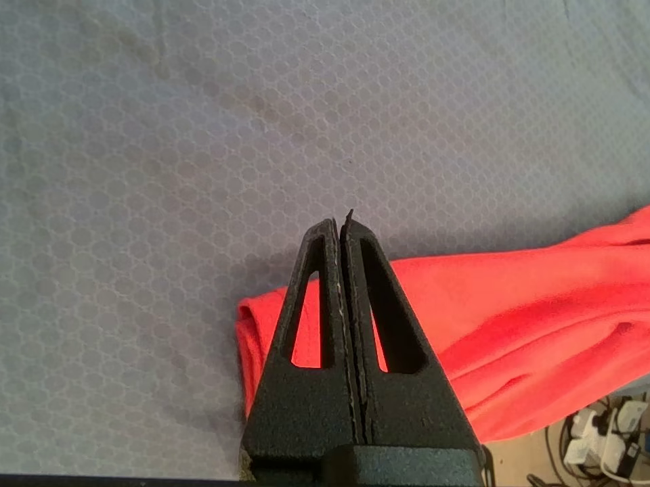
pixel [229, 354] distance to camera = 18.9 cm
3D dist pixel [474, 228] to pixel [141, 89] = 17.9 cm
pixel [474, 228] camera depth = 24.7 cm
lens-to-pixel [528, 157] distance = 27.1 cm
farther item, pixel [47, 33] vs pixel [614, 182] = pixel [614, 182]
